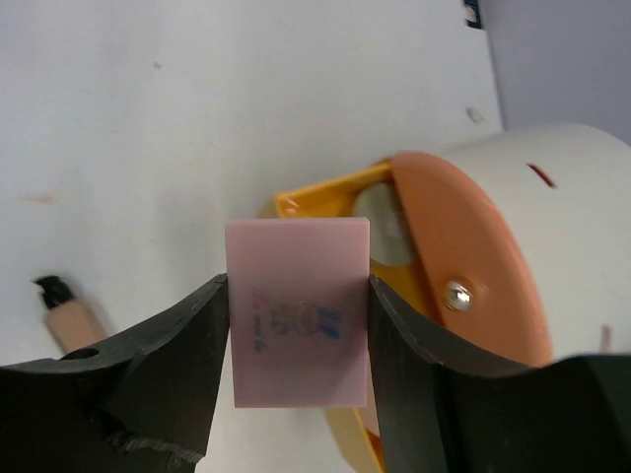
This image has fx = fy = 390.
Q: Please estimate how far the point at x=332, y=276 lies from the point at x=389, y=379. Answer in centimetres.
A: 4.4
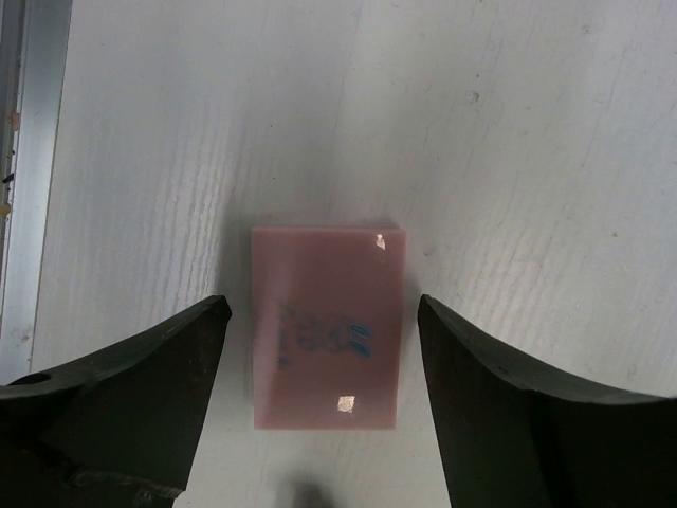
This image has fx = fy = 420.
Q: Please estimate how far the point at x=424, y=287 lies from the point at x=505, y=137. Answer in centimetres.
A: 5.9
